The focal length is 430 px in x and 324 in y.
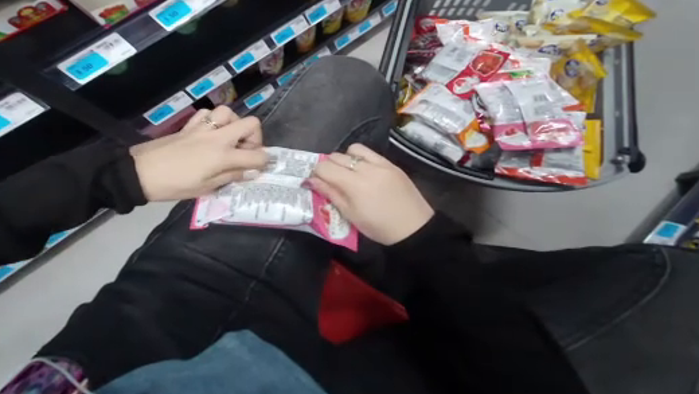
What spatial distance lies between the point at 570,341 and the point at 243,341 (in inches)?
10.05

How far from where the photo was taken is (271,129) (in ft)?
1.312

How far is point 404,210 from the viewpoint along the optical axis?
365 millimetres

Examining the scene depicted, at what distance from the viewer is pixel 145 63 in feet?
2.105

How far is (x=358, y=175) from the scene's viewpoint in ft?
1.175

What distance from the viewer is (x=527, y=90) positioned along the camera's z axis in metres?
0.614

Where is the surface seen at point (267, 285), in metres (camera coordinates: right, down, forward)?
(-0.067, 0.088, 0.380)

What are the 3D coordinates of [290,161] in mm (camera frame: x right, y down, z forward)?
(-51, -40, 371)

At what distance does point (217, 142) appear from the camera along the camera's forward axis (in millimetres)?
325

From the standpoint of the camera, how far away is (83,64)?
0.413 meters

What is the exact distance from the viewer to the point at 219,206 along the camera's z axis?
0.341m

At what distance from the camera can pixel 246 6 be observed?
67.3 centimetres

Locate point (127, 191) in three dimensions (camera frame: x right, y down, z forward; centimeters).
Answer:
(-15.5, -0.3, 29.6)
